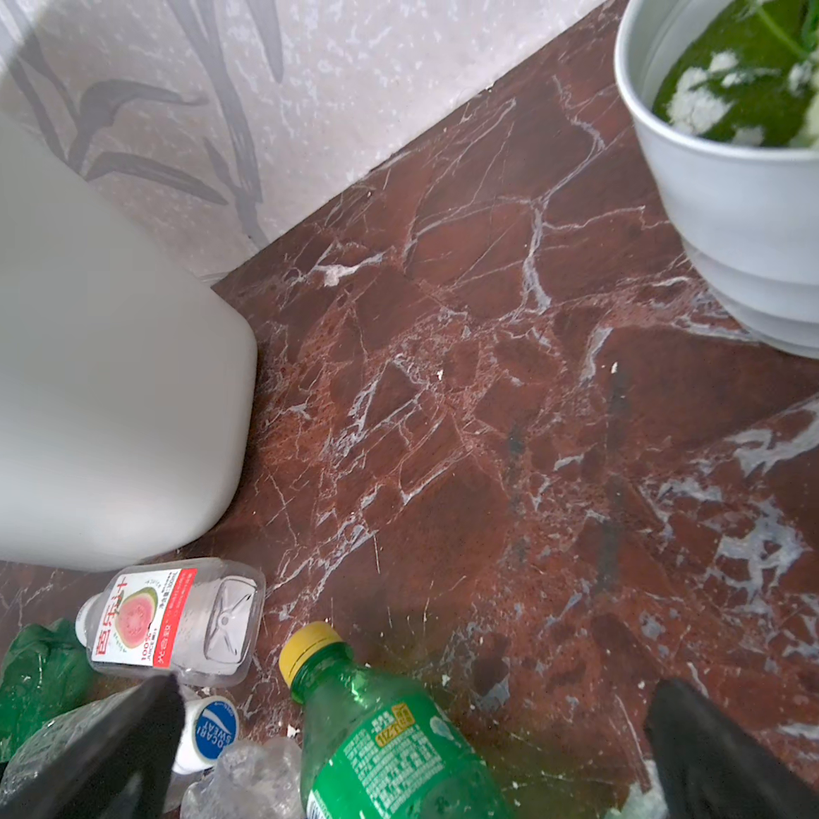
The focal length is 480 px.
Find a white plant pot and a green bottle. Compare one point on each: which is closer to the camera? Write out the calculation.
White plant pot: at (809, 274), depth: about 13.1 cm
Green bottle: at (395, 780), depth: about 15.9 cm
Depths: 13.1 < 15.9
Closer to the camera: white plant pot
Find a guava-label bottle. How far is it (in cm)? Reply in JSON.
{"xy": [174, 619], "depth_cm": 27.3}
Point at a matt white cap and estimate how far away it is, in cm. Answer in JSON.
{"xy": [211, 715], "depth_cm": 24.5}
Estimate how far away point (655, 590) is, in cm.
18.7
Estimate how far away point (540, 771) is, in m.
0.186
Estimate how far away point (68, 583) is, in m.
0.466
